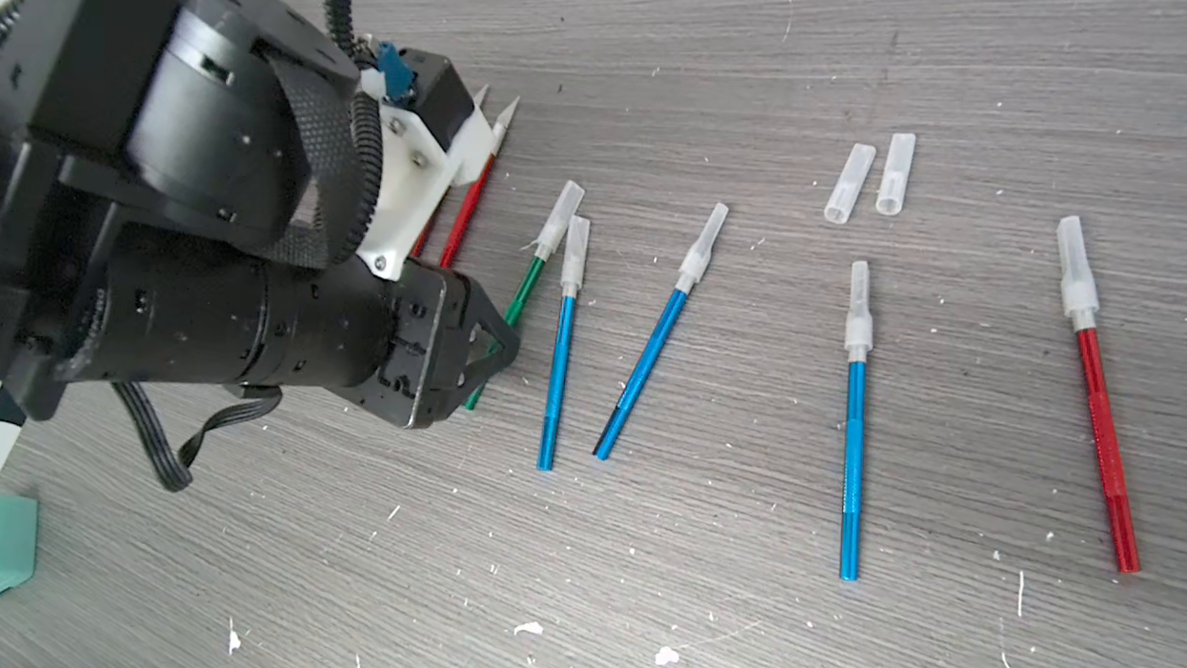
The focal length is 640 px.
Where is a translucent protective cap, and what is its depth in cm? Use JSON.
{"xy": [576, 226], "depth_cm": 38.3}
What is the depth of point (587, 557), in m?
0.33
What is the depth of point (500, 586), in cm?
34.4
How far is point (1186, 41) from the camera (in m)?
0.30
